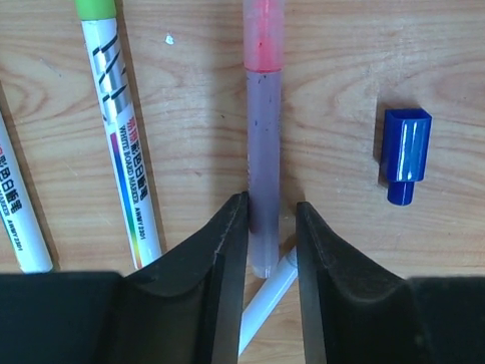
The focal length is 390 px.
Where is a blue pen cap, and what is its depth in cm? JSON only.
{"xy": [408, 126], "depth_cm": 12.7}
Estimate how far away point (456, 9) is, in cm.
12.2
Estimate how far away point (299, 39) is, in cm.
12.6
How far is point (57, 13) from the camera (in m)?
0.123
